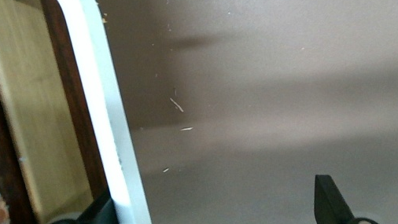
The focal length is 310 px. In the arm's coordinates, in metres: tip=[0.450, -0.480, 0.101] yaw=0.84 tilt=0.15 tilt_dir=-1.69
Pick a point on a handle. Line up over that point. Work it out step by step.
Handle: at (93, 96)
Going straight down, the gripper lands at: (248, 115)
Error right in the picture ~ -0.042 m
Error up in the picture ~ 0.059 m
Picture right, in the arm's axes = (cos(yaw), sin(yaw)) = (cos(0.84), sin(0.84)) = (0.667, 0.745)
Picture up, in the arm's axes = (-sin(yaw), cos(yaw)) = (-0.745, 0.667)
Move = error right * picture right + error up * picture up = -0.042 * (0.667, 0.745) + 0.059 * (-0.745, 0.667) = (-0.072, 0.008) m
New position = tip + move = (0.450, -0.480) + (-0.072, 0.008) = (0.378, -0.472) m
Length of the move = sqrt((-0.072)**2 + 0.008**2) = 0.072 m
Lined up before the move (within 0.02 m)? 0.072 >= 0.02, so no
